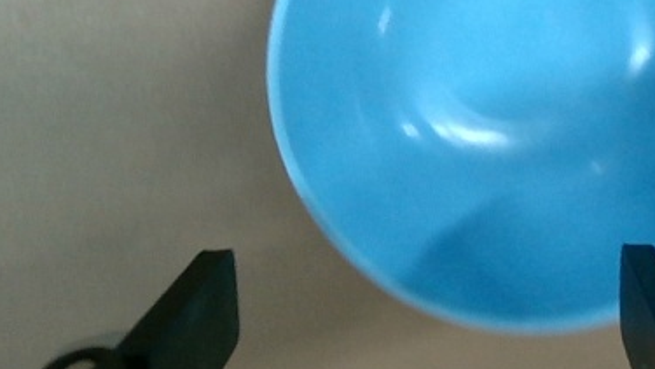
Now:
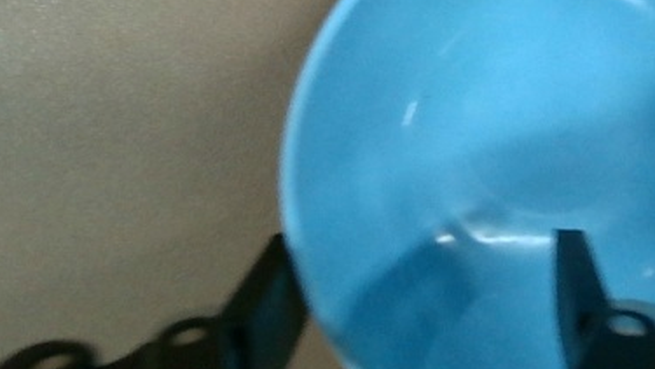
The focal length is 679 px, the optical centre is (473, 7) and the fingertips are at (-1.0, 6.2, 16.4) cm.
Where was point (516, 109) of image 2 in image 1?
[482, 27]
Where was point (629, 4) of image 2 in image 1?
out of view
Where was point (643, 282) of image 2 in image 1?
[593, 177]
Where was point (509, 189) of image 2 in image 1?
[479, 102]
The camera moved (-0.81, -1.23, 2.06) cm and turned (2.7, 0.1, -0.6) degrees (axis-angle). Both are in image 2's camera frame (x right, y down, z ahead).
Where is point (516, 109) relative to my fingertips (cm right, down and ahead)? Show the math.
In image 1: (482, 27)
Lens distortion: small
Without the rotation = (482, 27) rotated by (-2.7, -0.1, 0.6) degrees = (480, 59)
Disparity in y = 59 - 109 = -50 px
Pixels from centre = 59 - 7 = 52 px
Depth = (focal length * move down - pixels from centre * move ahead) / disparity = (679 * (-1.23) - 52 * 2.06) / (-50) = (-835.17 - 107.12) / (-50) = -942.29 / (-50) = 18.8 cm
Right of the camera = (x - centre x) * depth / focal length = (516 - 473) * 18.8 / 679 = 1.2 cm
Down from the camera = (y - centre y) * depth / focal length = (109 - 7) * 18.8 / 679 = 2.8 cm
Offset = (right, down, depth) - fingertips = (1.2, 2.8, 18.8) - (-1.0, 6.2, 16.4) = (2.2, -3.4, 2.4) cm
Is that point where the fingertips would close? no
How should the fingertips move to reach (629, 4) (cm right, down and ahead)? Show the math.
In image 1: out of view, so can't triangulate
Depth by eye ~ 18.2 cm
Right of the camera = (x - centre x) * depth / focal length = (629 - 473) * 18.2 / 679 = 4.2 cm
Down from the camera = (y - centre y) * depth / focal length = (4 - 7) * 18.2 / 679 = -0.1 cm
Offset = (right, down, depth) - fingertips = (4.2, -0.1, 18.2) - (-1.0, 6.2, 16.4) = (5.2, -6.3, 1.8) cm
Is that point where the fingertips would close? no
